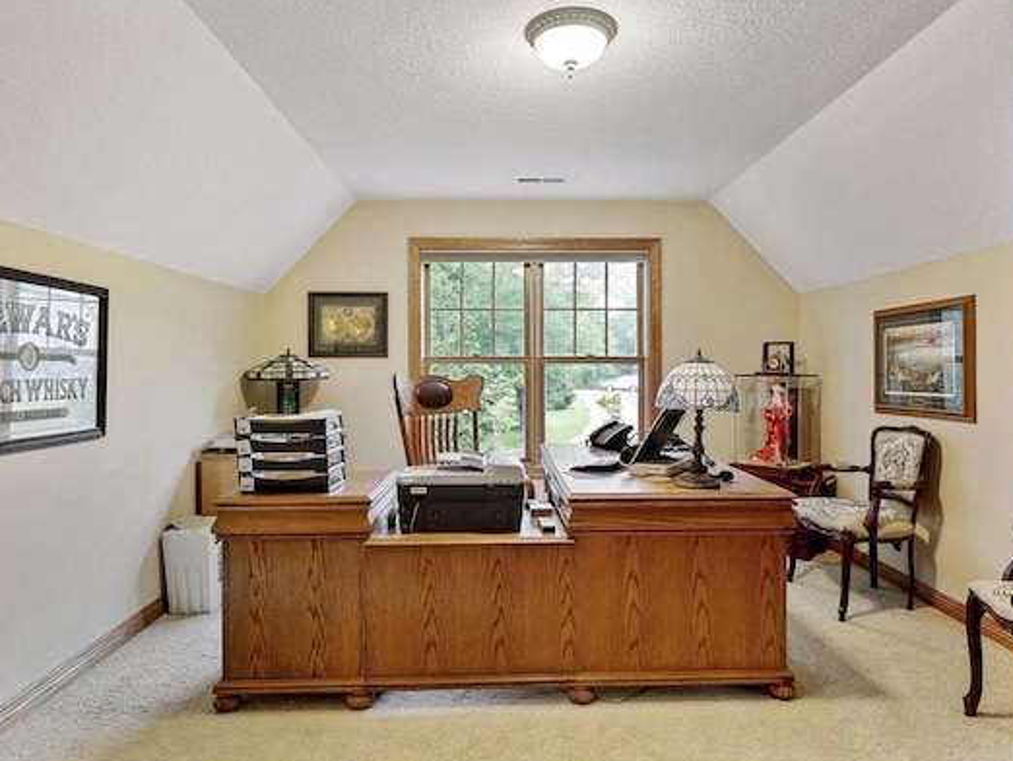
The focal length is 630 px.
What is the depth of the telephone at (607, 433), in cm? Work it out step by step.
Edge pixels: (588, 436), (630, 435)
Actual span across the line of sight ≈ 21.7 cm
Span in the image = √((630 - 588)² + (436 - 435)²) = 42 px
Depth = focal length × actual span / span in the image = 630 × 21.7 / 42 = 325.5 cm
